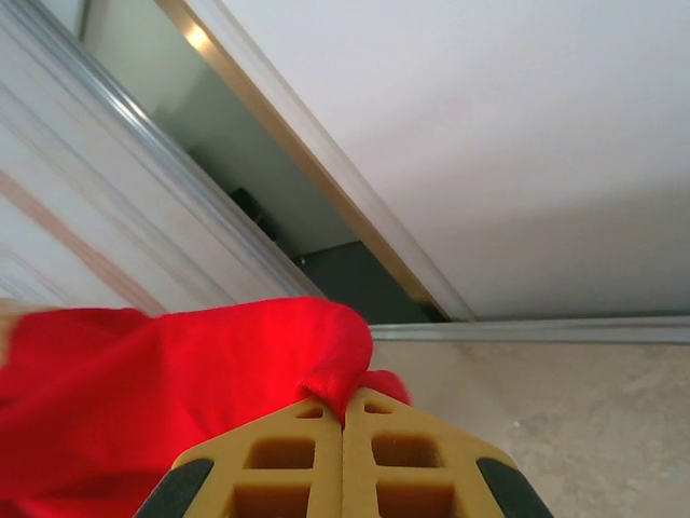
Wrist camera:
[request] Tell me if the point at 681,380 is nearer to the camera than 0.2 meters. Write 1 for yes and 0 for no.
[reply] 0
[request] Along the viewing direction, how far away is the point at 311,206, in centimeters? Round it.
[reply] 355 centimeters.
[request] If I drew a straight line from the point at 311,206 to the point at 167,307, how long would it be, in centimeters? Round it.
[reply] 278 centimeters.
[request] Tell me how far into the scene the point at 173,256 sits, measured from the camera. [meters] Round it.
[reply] 0.84 meters.
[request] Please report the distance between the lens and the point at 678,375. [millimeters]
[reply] 478 millimeters.
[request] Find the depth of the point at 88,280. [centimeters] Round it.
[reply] 74 centimeters.
